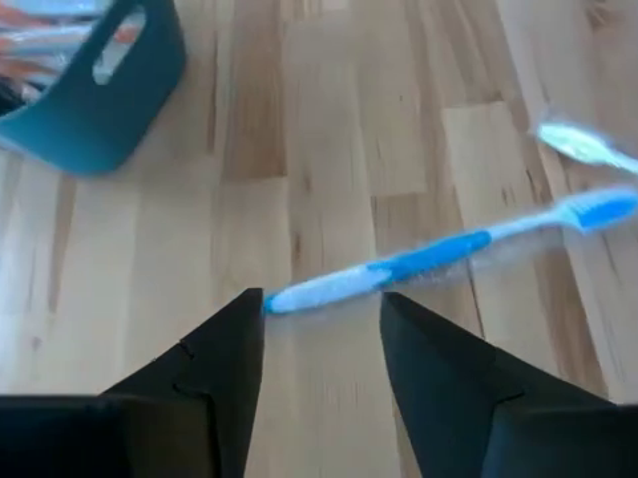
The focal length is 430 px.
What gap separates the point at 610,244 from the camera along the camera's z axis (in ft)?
0.683

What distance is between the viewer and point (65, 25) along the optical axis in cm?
23.6

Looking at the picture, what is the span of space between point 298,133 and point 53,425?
0.233 m

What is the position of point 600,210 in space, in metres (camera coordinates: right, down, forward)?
(0.127, -0.013, 0.204)

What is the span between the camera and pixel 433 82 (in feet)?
0.829

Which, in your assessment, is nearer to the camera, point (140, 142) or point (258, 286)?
point (258, 286)

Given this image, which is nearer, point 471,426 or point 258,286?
point 471,426

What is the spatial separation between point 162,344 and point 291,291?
0.073 metres

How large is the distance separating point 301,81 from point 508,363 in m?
0.231

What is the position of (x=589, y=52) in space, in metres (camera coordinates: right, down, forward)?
(0.148, -0.103, 0.247)

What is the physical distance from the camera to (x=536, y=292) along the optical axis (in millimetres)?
204

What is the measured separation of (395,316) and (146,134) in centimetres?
22.9

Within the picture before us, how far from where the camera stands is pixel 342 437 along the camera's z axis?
0.629ft

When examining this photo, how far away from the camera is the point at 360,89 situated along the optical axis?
258mm

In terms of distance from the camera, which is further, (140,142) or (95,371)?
(140,142)

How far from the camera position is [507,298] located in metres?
0.205

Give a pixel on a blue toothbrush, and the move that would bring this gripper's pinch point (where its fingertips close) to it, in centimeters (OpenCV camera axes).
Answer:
[443,252], offset (5.7, -1.3, 10.1)

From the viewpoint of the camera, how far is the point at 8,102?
0.837 feet
